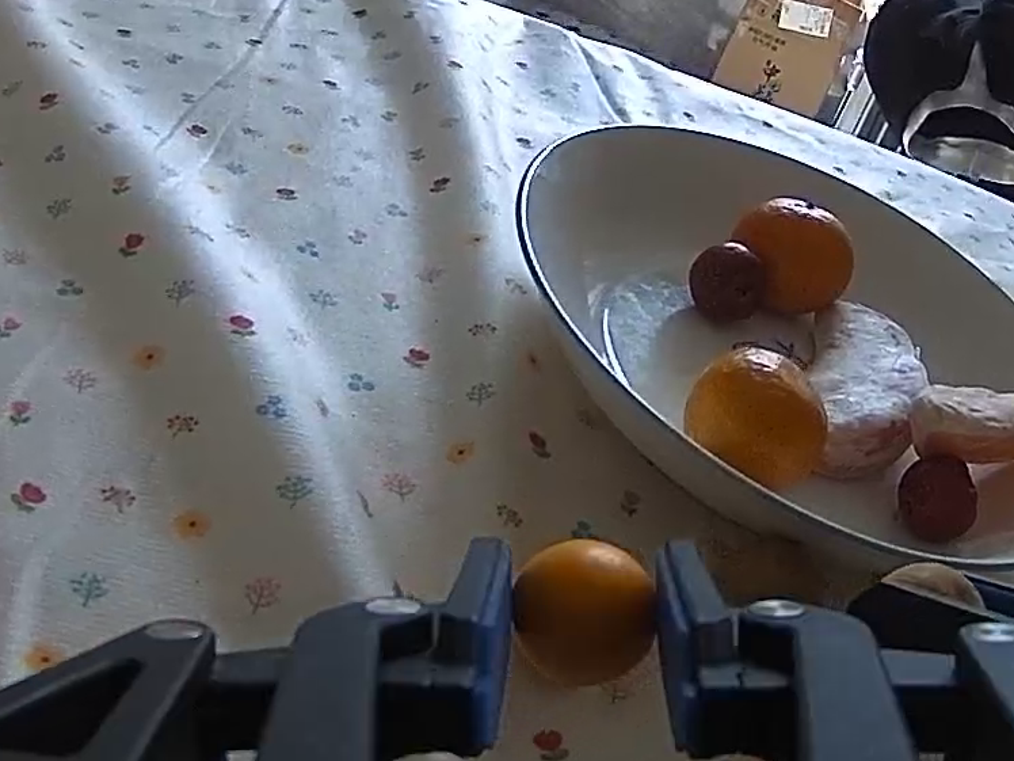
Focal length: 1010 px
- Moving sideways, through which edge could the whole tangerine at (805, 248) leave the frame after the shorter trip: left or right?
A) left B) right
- B
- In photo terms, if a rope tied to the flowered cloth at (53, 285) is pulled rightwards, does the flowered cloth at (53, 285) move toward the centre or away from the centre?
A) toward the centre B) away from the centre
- A
